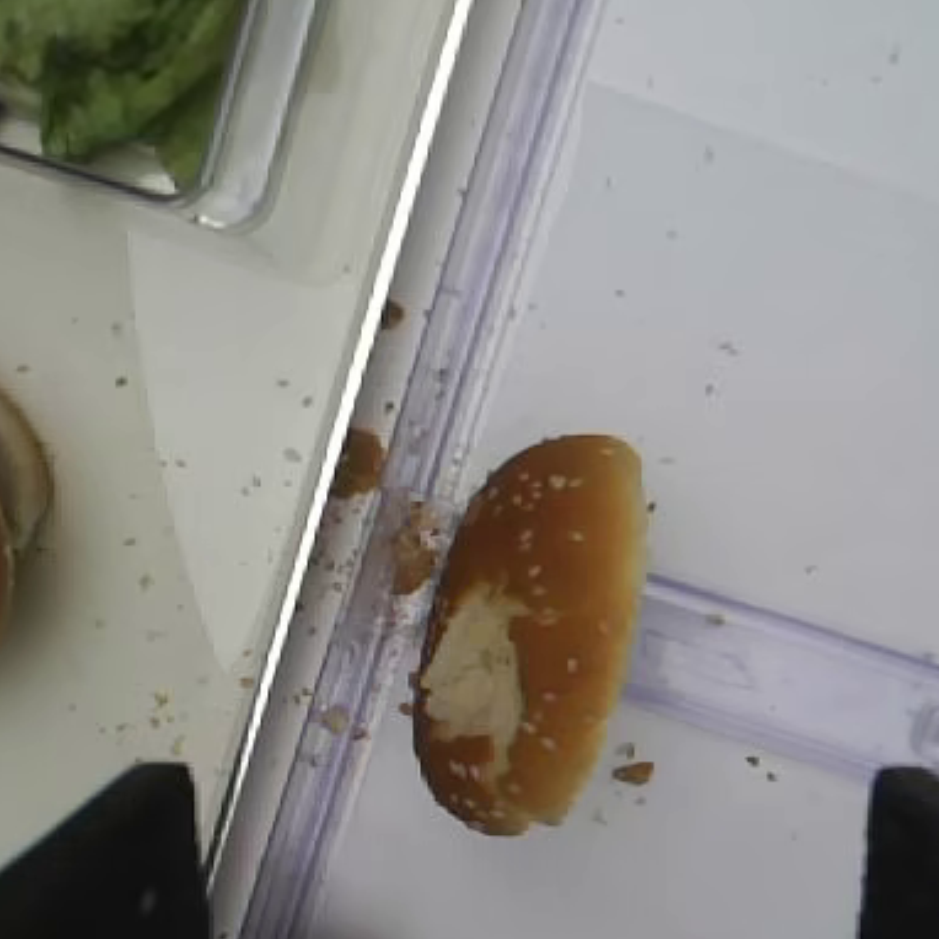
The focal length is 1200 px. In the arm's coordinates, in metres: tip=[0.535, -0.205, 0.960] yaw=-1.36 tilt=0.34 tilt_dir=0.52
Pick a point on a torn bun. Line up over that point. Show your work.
Torn bun: at (522, 630)
Where the gripper would land: (590, 669)
Gap right in the picture ≈ -0.014 m
Gap up in the picture ≈ 0.007 m
Picture right, in the arm's axes = (cos(yaw), sin(yaw)) = (cos(-1.36), sin(-1.36)) = (0.209, -0.978)
Picture up, in the arm's axes = (-sin(yaw), cos(yaw)) = (0.978, 0.209)
Move = gap right × picture right + gap up × picture up = -0.014 × (0.209, -0.978) + 0.007 × (0.978, 0.209) = (0.004, 0.015) m
Goal = tip + move = (0.535, -0.205) + (0.004, 0.015) = (0.539, -0.190) m
Distance to move = √(0.004² + 0.015²) = 0.016 m
Lined up already (within 0.02 m)? 0.016 < 0.02, so yes
